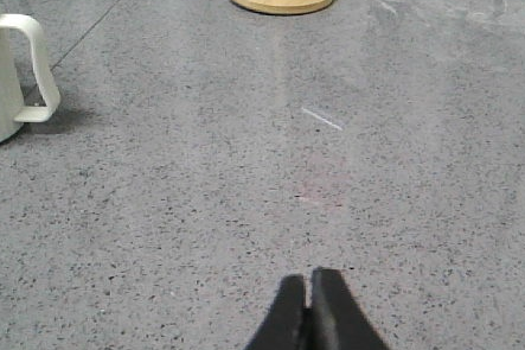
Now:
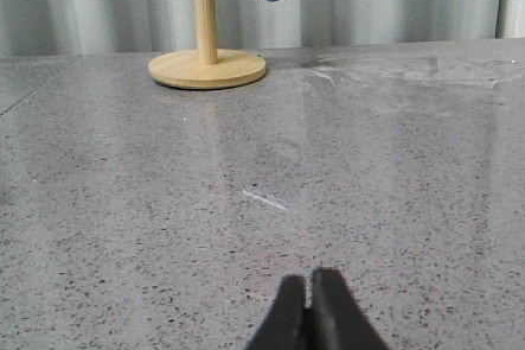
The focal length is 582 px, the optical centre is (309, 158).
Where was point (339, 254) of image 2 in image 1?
[384, 210]
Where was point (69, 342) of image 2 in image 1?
[172, 261]
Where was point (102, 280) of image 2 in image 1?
[194, 209]
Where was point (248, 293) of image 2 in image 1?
[308, 237]
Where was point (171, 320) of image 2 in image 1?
[248, 253]
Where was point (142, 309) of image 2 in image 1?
[226, 239]
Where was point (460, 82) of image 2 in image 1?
[521, 30]
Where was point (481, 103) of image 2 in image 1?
out of view
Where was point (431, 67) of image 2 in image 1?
[497, 7]
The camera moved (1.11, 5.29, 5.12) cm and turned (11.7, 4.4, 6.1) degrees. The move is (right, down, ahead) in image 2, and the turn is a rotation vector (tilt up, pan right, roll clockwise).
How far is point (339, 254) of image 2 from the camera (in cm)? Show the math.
Same point in image 1: (384, 210)
Lens distortion: small
Corrected for the turn = (384, 210) rotated by (-11.7, -4.4, -6.1) degrees = (353, 326)
Parallax in y = 326 - 254 = 72 px
Pixels from centre = 326 - 158 = 168 px
Depth = (focal length * move down - pixels from centre * move ahead) / parallax = (582 * 5.29 - 168 * 5.12) / 72 = (3078.78 - 860.16) / 72 = 2218.62 / 72 = 30.8 cm
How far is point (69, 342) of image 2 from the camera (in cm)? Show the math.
Same point in image 1: (172, 261)
Lens distortion: small
Corrected for the turn = (172, 261) rotated by (-11.7, -4.4, -6.1) degrees = (133, 412)
Parallax in y = 412 - 342 = 70 px
Pixels from centre = 412 - 158 = 254 px
Depth = (focal length * move down - pixels from centre * move ahead) / parallax = (582 * 5.29 - 254 * 5.12) / 70 = (3078.78 - 1300.48) / 70 = 1778.3 / 70 = 25.4 cm
